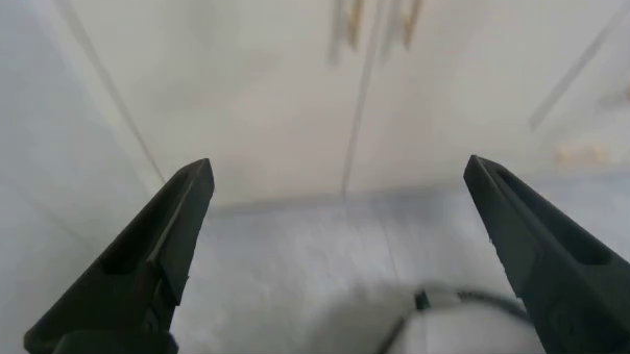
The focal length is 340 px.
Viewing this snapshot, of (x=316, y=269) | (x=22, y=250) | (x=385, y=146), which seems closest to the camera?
(x=22, y=250)

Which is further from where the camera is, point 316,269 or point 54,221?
point 316,269

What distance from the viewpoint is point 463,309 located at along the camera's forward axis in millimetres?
592

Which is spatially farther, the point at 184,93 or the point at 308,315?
the point at 308,315

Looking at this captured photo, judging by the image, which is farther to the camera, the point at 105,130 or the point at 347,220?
the point at 347,220

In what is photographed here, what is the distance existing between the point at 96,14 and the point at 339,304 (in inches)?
29.12

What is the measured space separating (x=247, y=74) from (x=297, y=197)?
36.9 cm

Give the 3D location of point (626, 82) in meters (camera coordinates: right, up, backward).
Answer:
(0.618, 0.188, -0.671)

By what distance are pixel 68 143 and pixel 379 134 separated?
502 mm

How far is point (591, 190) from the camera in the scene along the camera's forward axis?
105.8cm

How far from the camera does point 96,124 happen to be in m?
0.47

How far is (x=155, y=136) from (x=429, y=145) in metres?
0.54

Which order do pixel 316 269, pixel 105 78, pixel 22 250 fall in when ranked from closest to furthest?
pixel 22 250, pixel 105 78, pixel 316 269

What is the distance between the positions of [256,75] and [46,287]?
0.38 m

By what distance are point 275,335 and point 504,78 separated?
2.365 feet

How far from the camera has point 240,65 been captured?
0.49 meters

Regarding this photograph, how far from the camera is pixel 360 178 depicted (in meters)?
0.79

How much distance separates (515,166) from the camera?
875 millimetres

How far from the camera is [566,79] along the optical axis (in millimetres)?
635

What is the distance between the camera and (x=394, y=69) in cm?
54.5

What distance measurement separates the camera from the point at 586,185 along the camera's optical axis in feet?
3.49

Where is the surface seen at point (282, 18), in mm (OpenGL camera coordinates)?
(-42, 206, -446)

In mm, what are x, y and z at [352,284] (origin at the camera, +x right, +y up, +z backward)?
(95, -276, -863)
